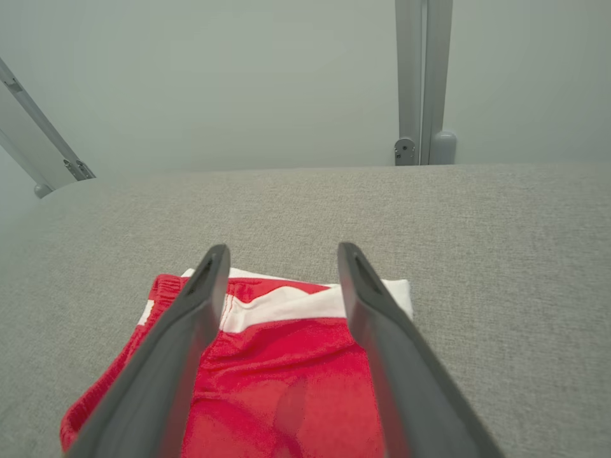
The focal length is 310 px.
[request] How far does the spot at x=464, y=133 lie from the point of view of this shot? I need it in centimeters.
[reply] Somewhere near 57.7 centimeters.
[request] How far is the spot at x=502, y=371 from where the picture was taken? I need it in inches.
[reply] Approximately 7.1 inches.
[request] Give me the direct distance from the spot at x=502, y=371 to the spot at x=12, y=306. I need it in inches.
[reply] That's roughly 17.5 inches.
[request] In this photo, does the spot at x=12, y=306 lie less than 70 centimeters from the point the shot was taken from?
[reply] yes
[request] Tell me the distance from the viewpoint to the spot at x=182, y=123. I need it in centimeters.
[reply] Roughly 73.2 centimeters.
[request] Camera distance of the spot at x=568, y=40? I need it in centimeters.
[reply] It's roughly 44.0 centimeters from the lens.
